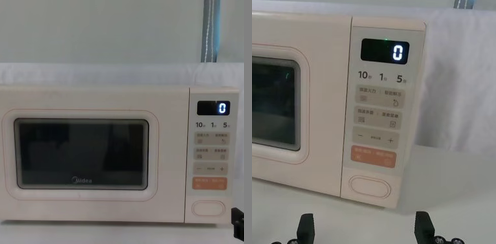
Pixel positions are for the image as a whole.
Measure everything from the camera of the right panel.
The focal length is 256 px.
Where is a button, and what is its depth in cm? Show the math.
Position in the image: (370, 186)
Endpoints: (348, 183), (390, 190)
Span in the image = sqrt((390 - 348)^2 + (190 - 183)^2) = 43 px
Physical span: about 5.8 cm
Depth = focal length * physical span / span in the image = 256 * 5.8 / 43 = 34.5 cm
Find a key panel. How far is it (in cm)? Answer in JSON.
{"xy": [377, 134], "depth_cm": 31.4}
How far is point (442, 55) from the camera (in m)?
0.61
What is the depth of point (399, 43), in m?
0.26
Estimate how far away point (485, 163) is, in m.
0.54
